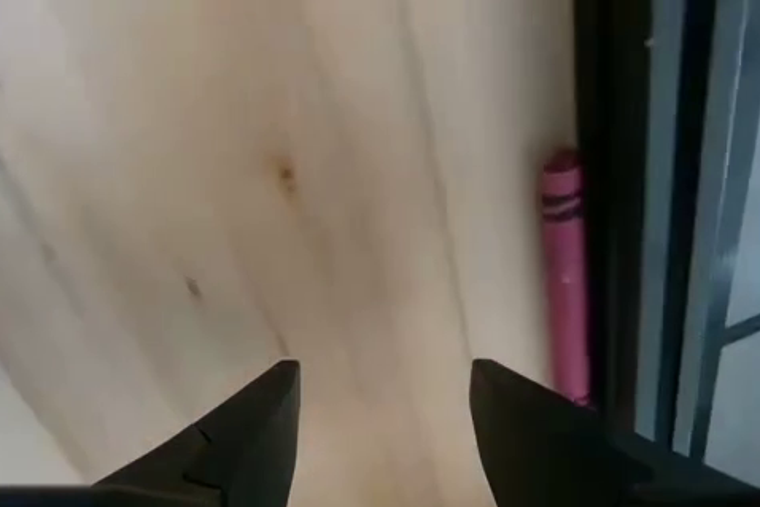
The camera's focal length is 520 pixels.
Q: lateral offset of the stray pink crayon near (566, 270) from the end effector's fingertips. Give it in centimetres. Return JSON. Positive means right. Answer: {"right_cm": 4.0}
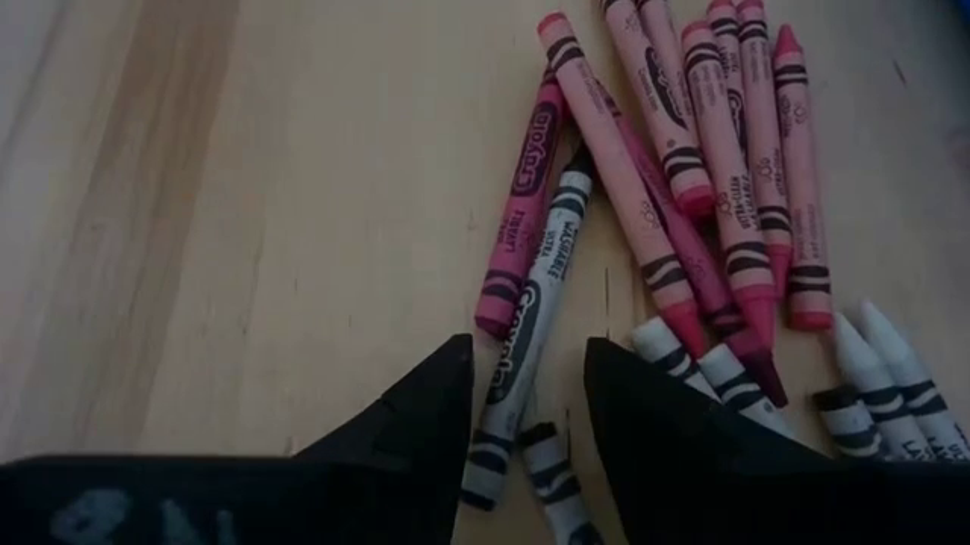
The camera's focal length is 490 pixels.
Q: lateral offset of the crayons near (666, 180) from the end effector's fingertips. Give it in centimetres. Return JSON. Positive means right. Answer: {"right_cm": 3.3}
